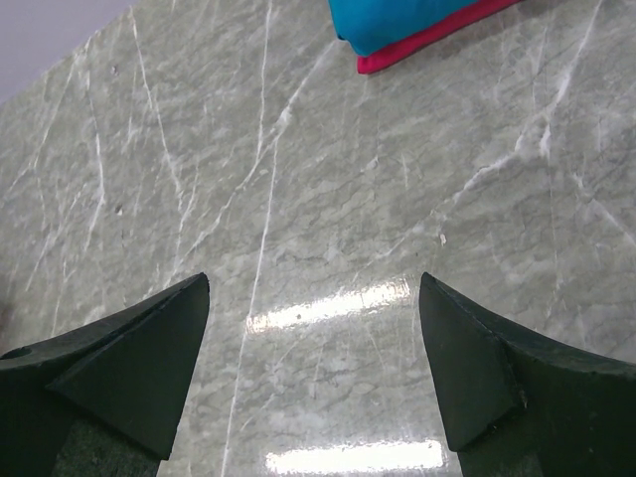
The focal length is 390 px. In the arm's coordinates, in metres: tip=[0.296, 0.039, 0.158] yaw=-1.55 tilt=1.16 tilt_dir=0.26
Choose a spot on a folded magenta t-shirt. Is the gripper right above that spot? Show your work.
Folded magenta t-shirt: pixel (427, 41)
Going straight down, the gripper lands at: (419, 303)
Offset right in the picture ≈ 0.021 m
Offset up in the picture ≈ 0.197 m
Picture right, in the arm's axes = (cos(yaw), sin(yaw)) = (cos(-1.55), sin(-1.55)) = (0.021, -1.000)
Picture up, in the arm's axes = (-sin(yaw), cos(yaw)) = (1.000, 0.021)
Move = offset right × picture right + offset up × picture up = 0.021 × (0.021, -1.000) + 0.197 × (1.000, 0.021) = (0.197, -0.017) m
New position = tip + move = (0.296, 0.039) + (0.197, -0.017) = (0.493, 0.022) m
Length of the move = √(0.197² + (-0.017)²) = 0.198 m
Lined up (within 0.02 m)? 0.198 ≥ 0.02, so no
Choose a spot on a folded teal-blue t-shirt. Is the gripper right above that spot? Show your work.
Folded teal-blue t-shirt: pixel (397, 20)
Going straight down, the gripper lands at: (419, 303)
Offset right in the picture ≈ 0.012 m (as if seen from straight overhead; perspective puts the point's pixel left of the landing spot)
Offset up in the picture ≈ 0.186 m
Picture right, in the arm's axes = (cos(yaw), sin(yaw)) = (cos(-1.55), sin(-1.55)) = (0.021, -1.000)
Picture up, in the arm's axes = (-sin(yaw), cos(yaw)) = (1.000, 0.021)
Move = offset right × picture right + offset up × picture up = 0.012 × (0.021, -1.000) + 0.186 × (1.000, 0.021) = (0.186, -0.008) m
New position = tip + move = (0.296, 0.039) + (0.186, -0.008) = (0.482, 0.031) m
Length of the move = √(0.186² + (-0.008)²) = 0.186 m
Lined up (within 0.02 m)? 0.186 ≥ 0.02, so no
